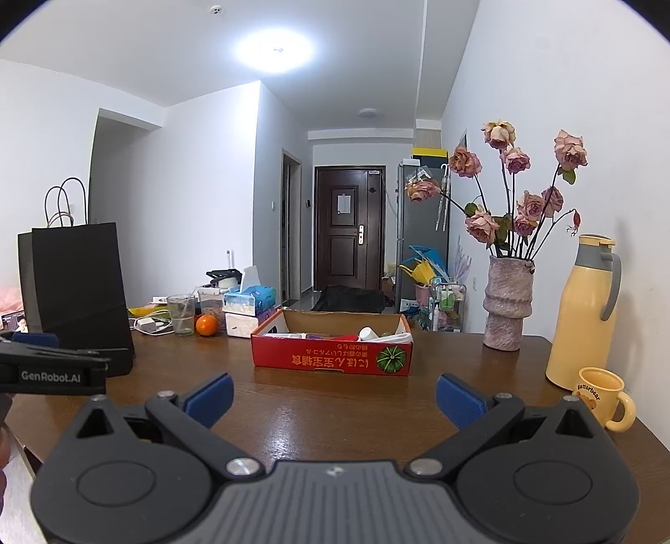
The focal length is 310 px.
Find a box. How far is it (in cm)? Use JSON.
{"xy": [340, 355], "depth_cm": 60.9}
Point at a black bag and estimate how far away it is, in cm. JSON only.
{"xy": [73, 295], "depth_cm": 47.8}
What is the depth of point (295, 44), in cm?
200.9
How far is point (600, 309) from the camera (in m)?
0.430
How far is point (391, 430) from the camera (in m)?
0.427
